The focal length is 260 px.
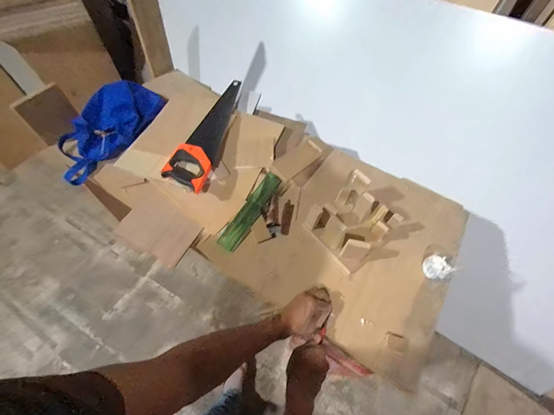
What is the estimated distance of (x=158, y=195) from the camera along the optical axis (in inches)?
25.95

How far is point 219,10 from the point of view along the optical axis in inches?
42.54

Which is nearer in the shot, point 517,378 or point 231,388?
point 231,388

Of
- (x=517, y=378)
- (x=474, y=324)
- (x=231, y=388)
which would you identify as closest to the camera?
(x=231, y=388)

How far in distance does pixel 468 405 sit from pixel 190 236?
1.353 m

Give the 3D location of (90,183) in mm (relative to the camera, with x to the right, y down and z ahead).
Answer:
(-517, -67, 731)

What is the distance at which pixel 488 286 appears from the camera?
1.317 m

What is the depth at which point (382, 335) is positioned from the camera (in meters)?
0.584

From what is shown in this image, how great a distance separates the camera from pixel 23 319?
127.4cm

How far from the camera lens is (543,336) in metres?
1.145

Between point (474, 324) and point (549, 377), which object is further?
point (474, 324)

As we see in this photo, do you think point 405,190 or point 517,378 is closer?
point 405,190

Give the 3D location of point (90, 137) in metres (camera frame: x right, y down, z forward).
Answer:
(-0.525, -0.197, 0.745)

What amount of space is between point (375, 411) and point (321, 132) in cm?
125.2

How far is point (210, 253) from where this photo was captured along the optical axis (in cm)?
66.9

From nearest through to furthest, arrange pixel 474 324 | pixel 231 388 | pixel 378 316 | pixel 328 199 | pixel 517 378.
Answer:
pixel 378 316
pixel 328 199
pixel 231 388
pixel 517 378
pixel 474 324

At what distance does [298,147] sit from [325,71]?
23.45 inches

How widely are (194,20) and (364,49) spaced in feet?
2.331

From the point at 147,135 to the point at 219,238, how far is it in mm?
349

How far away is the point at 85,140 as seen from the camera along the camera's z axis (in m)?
0.744

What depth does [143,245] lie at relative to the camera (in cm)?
66.9

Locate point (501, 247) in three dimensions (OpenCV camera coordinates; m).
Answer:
(1.061, 0.188, 1.252)

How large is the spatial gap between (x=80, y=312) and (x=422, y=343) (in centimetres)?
149.7
